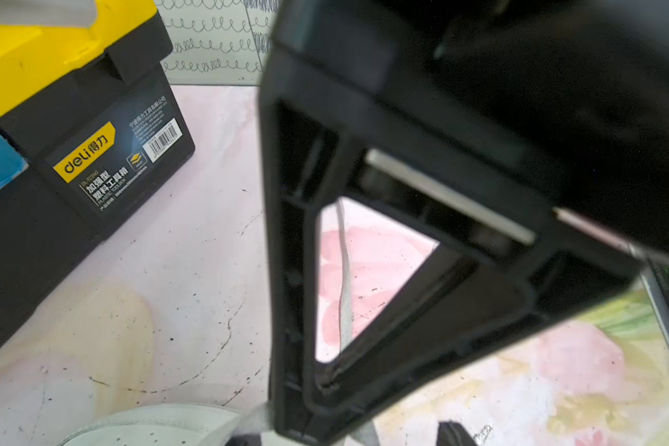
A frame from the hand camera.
From the hand's current position, the toolbox at x=22, y=134 is to the left.
The toolbox at x=22, y=134 lies ahead of the gripper tips, along the gripper axis, by 16.8 cm.
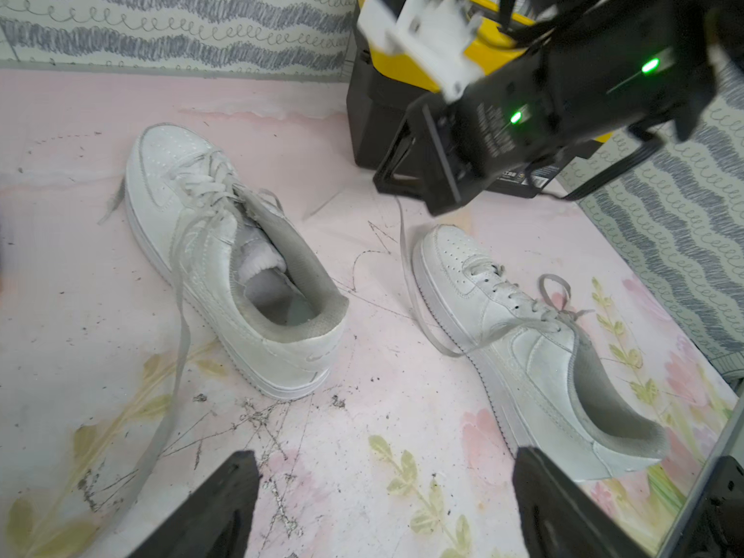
From the hand's current position, the shoe at x=559, y=406 is to the right.
The shoe at x=559, y=406 lies ahead of the gripper tips, along the gripper axis, by 13.8 cm.
